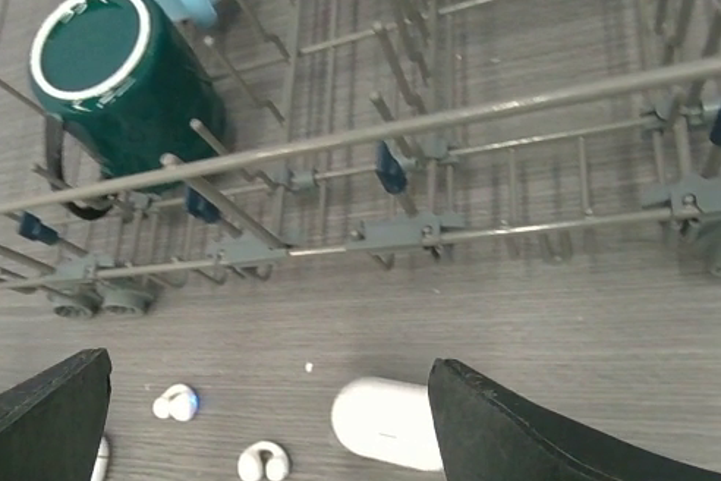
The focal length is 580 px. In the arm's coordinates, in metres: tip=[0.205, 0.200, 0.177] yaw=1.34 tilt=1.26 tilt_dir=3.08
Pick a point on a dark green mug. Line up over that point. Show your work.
Dark green mug: pixel (115, 69)
Where the gripper would land: (413, 435)
Offset right in the image ≈ -0.107 m
Offset up in the image ≈ 0.173 m
Image right, in the arm's axes = (cos(yaw), sin(yaw)) = (cos(1.34), sin(1.34)) = (0.229, 0.973)
Image up, in the arm's axes = (-sin(yaw), cos(yaw)) = (-0.973, 0.229)
Move = offset right · image right + offset up · image up = -0.107 · (0.229, 0.973) + 0.173 · (-0.973, 0.229) = (-0.193, -0.064) m
Target = tip + move = (0.205, 0.200) + (-0.193, -0.064) = (0.012, 0.136) m
Distance to move = √((-0.193)² + (-0.064)²) = 0.203 m
Already lined up (within 0.02 m)? 0.203 ≥ 0.02, so no
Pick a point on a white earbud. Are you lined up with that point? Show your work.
White earbud: pixel (251, 468)
Where the gripper would land: (413, 435)
Offset right in the image ≈ -0.093 m
Offset up in the image ≈ -0.012 m
Image right, in the arm's axes = (cos(yaw), sin(yaw)) = (cos(1.34), sin(1.34)) = (0.229, 0.973)
Image up, in the arm's axes = (-sin(yaw), cos(yaw)) = (-0.973, 0.229)
Move = offset right · image right + offset up · image up = -0.093 · (0.229, 0.973) + (-0.012) · (-0.973, 0.229) = (-0.010, -0.093) m
Target = tip + move = (0.205, 0.200) + (-0.010, -0.093) = (0.195, 0.107) m
Distance to move = √((-0.010)² + (-0.093)²) = 0.094 m
Lined up (within 0.02 m)? 0.094 ≥ 0.02, so no
